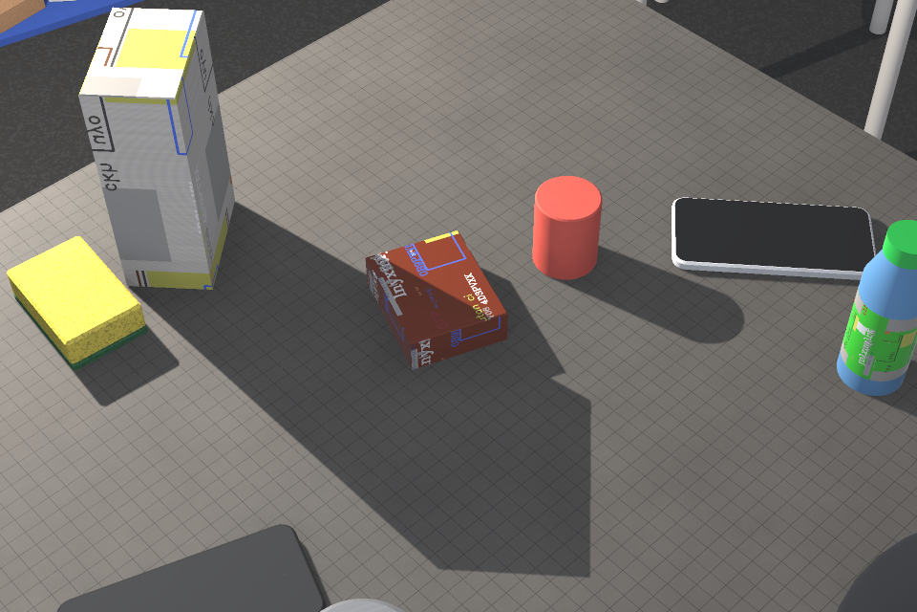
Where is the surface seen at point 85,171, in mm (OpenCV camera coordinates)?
(-286, -103, 1103)

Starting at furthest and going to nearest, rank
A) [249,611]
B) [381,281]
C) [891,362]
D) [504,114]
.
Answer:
[504,114], [381,281], [891,362], [249,611]

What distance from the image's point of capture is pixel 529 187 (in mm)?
1088

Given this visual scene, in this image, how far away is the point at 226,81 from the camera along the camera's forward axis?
2.423 metres

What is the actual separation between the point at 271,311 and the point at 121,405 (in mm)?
124

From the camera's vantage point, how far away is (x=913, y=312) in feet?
2.920

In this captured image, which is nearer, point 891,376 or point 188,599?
point 188,599

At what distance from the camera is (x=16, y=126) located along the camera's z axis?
7.700 feet

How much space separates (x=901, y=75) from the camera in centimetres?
242.3

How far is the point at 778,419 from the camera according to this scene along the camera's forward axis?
3.070 ft

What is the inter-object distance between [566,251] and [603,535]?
0.217 m

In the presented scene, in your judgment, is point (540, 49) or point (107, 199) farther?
point (540, 49)

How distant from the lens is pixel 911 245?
86.7 centimetres

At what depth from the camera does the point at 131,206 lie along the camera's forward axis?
961mm

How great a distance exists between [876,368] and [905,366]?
21mm

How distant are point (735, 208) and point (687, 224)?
4.1 centimetres

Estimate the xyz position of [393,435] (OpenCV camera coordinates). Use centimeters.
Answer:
(-4.2, 8.4, 92.9)
